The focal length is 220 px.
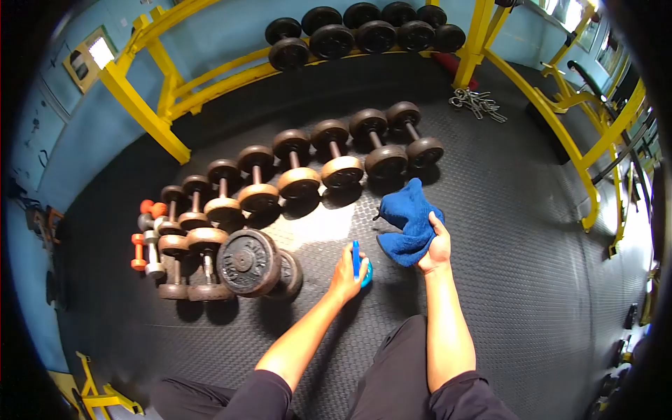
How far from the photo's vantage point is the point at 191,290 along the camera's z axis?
1.684ft

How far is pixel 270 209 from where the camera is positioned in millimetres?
732

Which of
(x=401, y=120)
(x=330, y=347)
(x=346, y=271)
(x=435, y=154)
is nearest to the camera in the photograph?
(x=346, y=271)

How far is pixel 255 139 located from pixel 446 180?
35.16 inches

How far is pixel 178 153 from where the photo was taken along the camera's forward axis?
808 millimetres

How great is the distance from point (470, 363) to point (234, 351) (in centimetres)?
70.3

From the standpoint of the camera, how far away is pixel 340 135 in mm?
747

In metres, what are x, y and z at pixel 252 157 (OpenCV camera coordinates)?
(-0.304, -0.197, 0.715)

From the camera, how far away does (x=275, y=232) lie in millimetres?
737

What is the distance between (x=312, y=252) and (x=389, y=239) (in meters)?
0.32

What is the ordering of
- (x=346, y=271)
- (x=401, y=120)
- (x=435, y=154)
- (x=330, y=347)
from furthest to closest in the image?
(x=401, y=120) → (x=435, y=154) → (x=330, y=347) → (x=346, y=271)

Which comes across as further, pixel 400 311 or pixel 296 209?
pixel 296 209

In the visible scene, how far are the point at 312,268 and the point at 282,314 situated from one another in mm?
179

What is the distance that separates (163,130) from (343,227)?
36.15 inches

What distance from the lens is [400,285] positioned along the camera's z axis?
64.1cm

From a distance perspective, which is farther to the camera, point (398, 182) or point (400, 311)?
point (398, 182)

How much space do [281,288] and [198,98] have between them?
902 mm

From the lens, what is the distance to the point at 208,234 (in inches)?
23.33

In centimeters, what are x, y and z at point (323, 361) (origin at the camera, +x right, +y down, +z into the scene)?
(-4.3, 46.1, 55.2)

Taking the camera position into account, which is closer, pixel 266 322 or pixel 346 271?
pixel 346 271

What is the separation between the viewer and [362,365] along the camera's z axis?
1.767 ft

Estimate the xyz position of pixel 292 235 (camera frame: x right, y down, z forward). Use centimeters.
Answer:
(-15.4, 7.9, 72.7)

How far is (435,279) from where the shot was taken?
387mm
